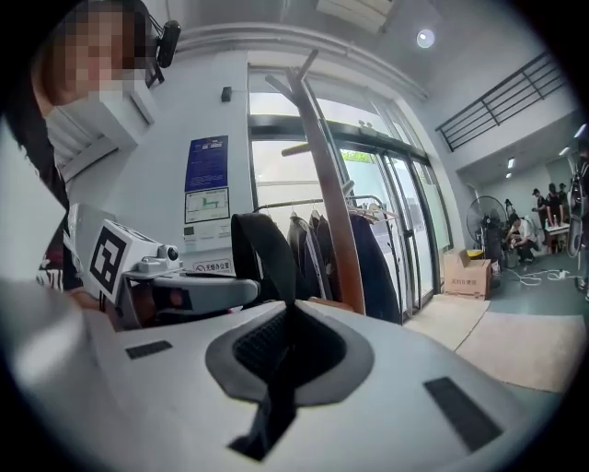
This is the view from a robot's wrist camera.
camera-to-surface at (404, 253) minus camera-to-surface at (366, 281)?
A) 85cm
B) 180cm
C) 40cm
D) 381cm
A
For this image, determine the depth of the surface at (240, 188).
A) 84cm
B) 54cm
A
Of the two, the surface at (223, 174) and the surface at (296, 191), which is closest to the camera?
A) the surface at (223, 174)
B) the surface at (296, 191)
A
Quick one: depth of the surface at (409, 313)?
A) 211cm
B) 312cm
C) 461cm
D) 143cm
D
